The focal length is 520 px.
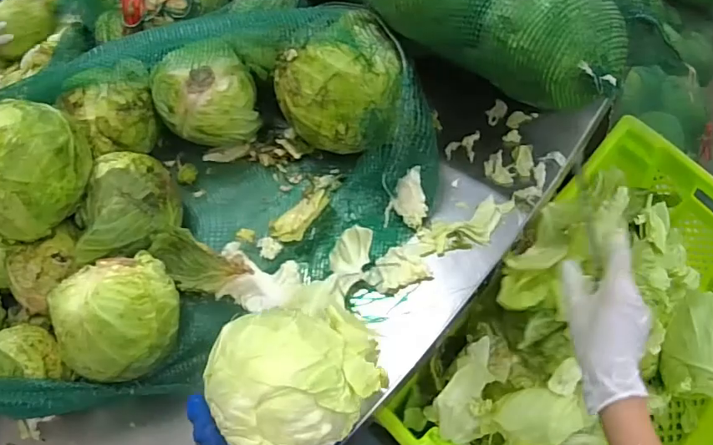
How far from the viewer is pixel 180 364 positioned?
52.6 centimetres

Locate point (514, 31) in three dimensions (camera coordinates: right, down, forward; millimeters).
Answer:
(156, -182, 452)

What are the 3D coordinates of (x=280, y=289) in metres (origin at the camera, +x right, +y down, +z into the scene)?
(-0.087, 0.077, 0.584)

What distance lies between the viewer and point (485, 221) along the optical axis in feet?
1.955

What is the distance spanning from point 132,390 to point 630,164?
0.766m

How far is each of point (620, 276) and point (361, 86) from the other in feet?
1.117

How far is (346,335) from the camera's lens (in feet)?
1.339

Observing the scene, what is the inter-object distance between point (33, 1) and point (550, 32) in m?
1.040

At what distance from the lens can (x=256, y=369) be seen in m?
0.356

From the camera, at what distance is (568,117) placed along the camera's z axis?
25.81 inches

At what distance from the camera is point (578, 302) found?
16.55 inches

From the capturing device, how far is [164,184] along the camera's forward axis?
60.6 centimetres

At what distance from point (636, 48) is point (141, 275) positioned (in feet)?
2.447

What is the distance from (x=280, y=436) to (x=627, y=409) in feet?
0.928

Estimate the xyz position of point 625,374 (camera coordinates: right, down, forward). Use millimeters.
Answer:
(234, 116, 379)

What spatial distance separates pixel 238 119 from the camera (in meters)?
0.660

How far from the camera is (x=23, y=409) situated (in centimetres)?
47.7

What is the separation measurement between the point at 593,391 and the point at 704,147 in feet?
3.983
